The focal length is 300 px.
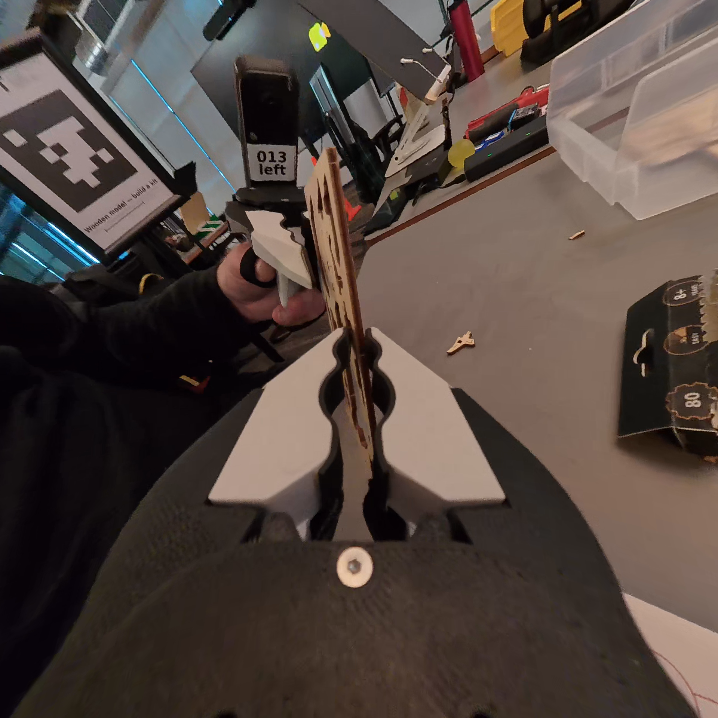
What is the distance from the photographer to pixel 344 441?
25.8 centimetres

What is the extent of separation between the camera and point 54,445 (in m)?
0.212

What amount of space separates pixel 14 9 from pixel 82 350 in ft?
14.062

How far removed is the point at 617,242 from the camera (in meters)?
0.242

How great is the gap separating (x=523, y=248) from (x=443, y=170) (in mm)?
335

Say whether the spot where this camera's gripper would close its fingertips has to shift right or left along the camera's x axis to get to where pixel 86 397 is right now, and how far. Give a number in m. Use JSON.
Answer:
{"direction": "left", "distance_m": 0.237}

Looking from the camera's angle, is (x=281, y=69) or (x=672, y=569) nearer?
(x=672, y=569)

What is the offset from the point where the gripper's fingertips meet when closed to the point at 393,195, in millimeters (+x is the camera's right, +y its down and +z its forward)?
(74, -342, 503)

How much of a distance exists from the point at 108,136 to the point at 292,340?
1529 mm

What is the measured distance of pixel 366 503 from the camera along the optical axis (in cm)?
20.5

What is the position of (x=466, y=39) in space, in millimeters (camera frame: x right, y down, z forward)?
(366, -1083, 1021)

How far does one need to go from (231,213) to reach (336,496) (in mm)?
221

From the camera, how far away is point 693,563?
11.6 centimetres

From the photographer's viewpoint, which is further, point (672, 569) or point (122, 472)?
point (122, 472)

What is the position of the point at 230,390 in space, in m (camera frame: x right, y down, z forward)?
(-0.168, 0.042, 0.394)

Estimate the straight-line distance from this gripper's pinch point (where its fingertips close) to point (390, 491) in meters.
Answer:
0.093

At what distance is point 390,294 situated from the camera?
386 millimetres

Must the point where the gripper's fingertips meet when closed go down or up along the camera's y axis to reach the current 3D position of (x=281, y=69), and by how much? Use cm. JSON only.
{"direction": "up", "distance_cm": 18.6}

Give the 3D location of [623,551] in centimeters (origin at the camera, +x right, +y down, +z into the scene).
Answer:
(11.2, 8.1, 12.8)

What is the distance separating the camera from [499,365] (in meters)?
0.225

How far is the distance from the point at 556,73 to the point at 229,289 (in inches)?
16.51

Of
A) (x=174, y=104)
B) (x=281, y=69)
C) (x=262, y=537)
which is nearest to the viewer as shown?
(x=262, y=537)

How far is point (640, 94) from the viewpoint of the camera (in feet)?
0.604

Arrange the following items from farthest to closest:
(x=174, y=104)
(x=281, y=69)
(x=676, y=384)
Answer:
(x=174, y=104) > (x=281, y=69) > (x=676, y=384)

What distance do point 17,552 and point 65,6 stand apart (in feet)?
18.976

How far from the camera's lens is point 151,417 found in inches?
11.20
